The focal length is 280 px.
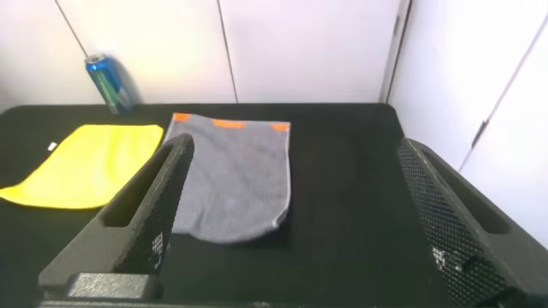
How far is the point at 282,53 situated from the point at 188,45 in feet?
0.81

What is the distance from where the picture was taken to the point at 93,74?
739 millimetres

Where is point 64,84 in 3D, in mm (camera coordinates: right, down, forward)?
(-639, -224, 848)

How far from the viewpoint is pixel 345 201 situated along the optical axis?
1.756 feet

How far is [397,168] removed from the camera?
1.928 ft

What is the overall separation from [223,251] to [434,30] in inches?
21.71

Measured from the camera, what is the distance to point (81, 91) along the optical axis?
858 millimetres

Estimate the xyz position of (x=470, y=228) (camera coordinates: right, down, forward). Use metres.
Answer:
(0.057, 0.020, 0.079)

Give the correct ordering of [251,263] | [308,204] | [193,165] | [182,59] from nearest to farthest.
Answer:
[251,263] → [308,204] → [193,165] → [182,59]

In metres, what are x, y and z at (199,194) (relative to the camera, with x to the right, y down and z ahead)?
(-0.147, 0.077, 0.567)

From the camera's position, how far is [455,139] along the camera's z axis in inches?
17.40

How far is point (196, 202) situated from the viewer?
553 millimetres

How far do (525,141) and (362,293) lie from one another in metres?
0.28

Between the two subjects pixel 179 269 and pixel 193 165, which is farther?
pixel 193 165

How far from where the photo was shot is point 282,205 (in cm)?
53.1

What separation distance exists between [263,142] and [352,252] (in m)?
0.32

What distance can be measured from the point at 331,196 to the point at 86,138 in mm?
651

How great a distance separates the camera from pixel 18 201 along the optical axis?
58.3 cm

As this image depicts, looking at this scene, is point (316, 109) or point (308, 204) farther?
point (316, 109)

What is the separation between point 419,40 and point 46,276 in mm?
679

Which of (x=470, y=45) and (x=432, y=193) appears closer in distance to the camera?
(x=432, y=193)

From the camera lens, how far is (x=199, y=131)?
708 mm

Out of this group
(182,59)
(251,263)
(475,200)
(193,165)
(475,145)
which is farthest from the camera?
(182,59)
